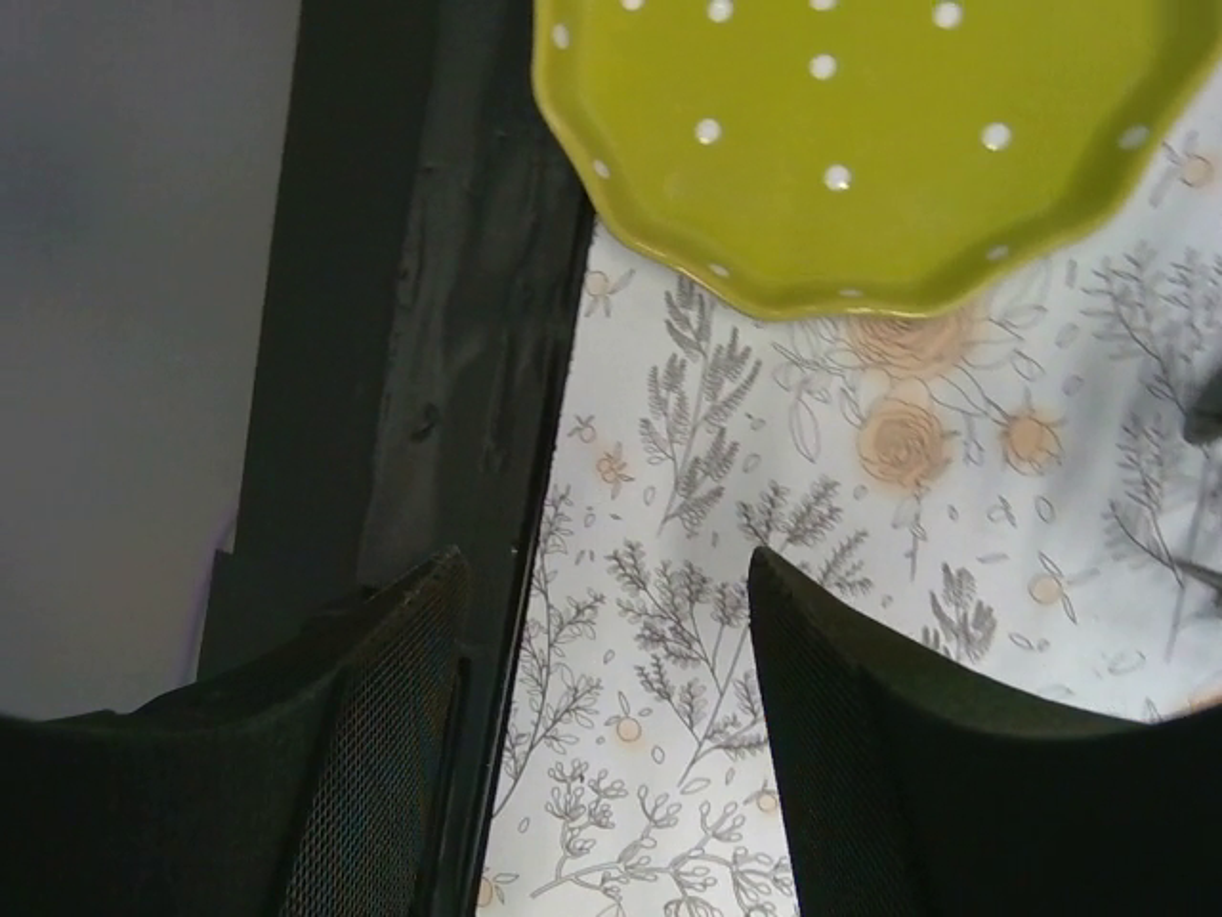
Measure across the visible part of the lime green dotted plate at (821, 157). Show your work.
True size ≈ 16.2 cm
Edges: (571, 159), (1148, 159)
Apparent size = 1148 - 571 = 577 px
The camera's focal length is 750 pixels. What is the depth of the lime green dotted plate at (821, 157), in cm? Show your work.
Distance from the camera = focal length * true size / apparent size = 750 * 16.2 / 577 = 21.1 cm
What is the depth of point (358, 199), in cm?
27.6
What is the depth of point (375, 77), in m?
0.271
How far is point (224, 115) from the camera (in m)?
0.285
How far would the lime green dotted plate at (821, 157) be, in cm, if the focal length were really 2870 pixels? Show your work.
Distance from the camera = focal length * true size / apparent size = 2870 * 16.2 / 577 = 80.6 cm
